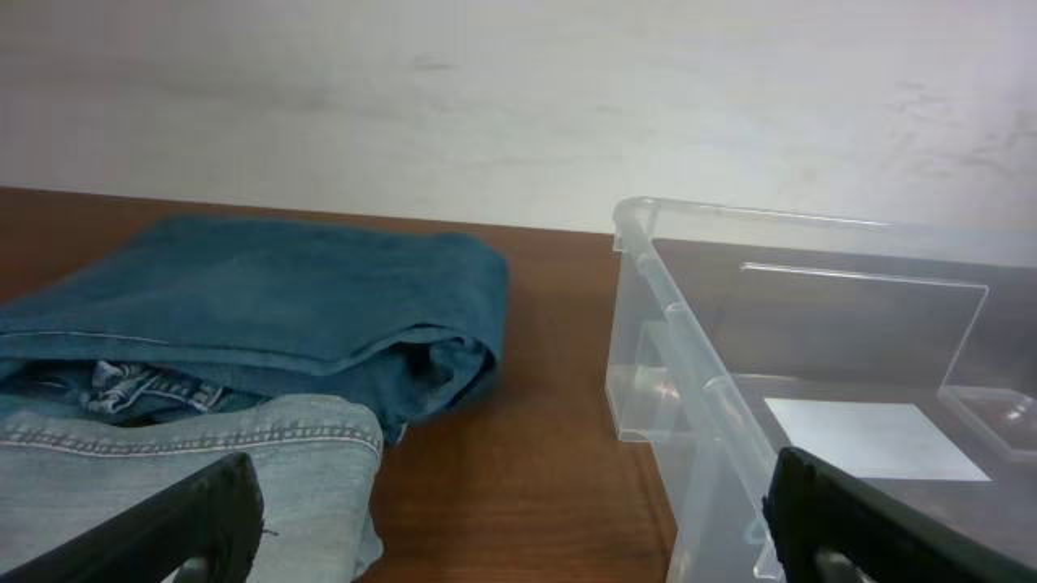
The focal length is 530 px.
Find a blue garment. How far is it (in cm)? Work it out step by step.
Location: (276, 308)
Endpoints: (10, 305), (501, 344)
Span in pixels = sqrt((501 - 10)^2 + (344 - 305)^2) = 493 px
Physical span: about 29.6 cm
Distance = focal length * physical span / span in pixels = 530 * 29.6 / 493 = 31.8 cm
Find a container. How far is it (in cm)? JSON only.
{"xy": [830, 334], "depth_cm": 39.5}
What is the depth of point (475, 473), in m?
0.31
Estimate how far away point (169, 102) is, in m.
0.55
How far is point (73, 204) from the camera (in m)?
0.57
